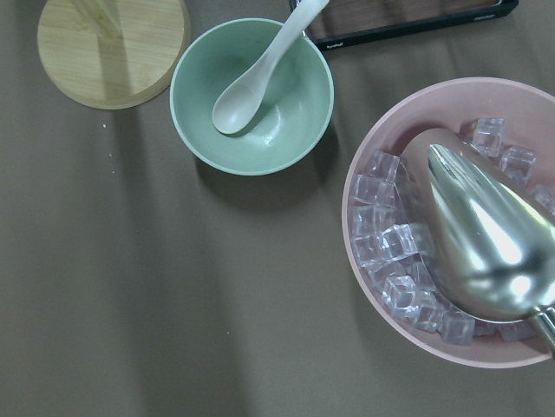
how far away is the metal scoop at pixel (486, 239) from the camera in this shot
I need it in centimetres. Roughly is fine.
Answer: 28 cm
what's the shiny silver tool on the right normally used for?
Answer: scooping ice or dry goods
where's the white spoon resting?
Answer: in the green bowl
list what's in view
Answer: A green bowl, a white spoon, a pink bowl, clear cubes, a metal scoop, a round wooden base with a post and part of a black-edged tray or frame.
